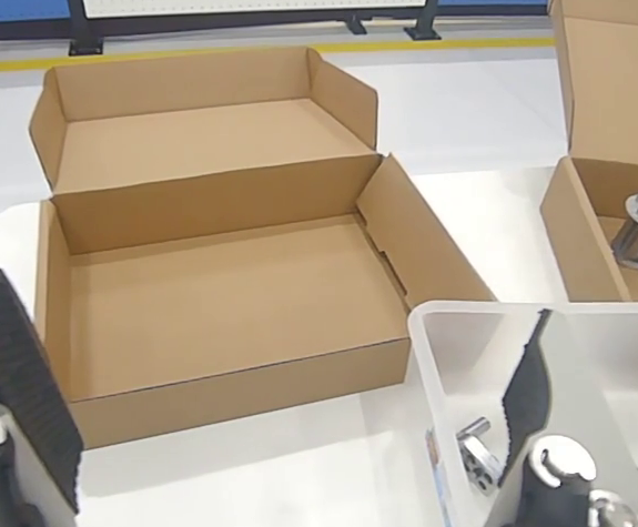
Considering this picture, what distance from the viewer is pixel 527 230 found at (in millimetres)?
575

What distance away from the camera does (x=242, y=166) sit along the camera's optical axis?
1.744 feet

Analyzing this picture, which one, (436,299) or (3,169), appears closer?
(436,299)

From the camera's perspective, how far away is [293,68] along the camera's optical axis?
67.0 cm

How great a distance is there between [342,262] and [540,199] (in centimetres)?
24.7

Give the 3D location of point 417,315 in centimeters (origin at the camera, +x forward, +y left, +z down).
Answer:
(35.5, -6.3, 3.4)

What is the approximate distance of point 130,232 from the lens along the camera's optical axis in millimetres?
486

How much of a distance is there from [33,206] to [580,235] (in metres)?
0.537

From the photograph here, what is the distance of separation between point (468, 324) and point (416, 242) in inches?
4.94

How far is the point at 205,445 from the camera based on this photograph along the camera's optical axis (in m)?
0.370

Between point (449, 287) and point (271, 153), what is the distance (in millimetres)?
236

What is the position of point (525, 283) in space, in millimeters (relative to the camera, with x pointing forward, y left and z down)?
(518, -189, 19)

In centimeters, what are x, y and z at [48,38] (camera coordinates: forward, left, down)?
(188.7, 101.0, -85.2)

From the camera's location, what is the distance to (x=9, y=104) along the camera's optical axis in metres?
1.676

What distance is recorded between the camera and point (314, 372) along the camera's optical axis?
377 mm

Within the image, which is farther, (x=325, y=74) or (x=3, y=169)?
(x=3, y=169)

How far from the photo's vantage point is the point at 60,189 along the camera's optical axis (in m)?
0.448

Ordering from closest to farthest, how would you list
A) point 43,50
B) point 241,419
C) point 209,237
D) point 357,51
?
point 241,419, point 209,237, point 43,50, point 357,51

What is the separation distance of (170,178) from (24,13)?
183.4cm

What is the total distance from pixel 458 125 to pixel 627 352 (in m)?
1.622

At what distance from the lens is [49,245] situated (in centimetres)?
40.3

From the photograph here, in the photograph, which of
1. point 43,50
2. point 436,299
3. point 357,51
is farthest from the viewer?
point 357,51

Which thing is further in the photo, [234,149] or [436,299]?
[234,149]
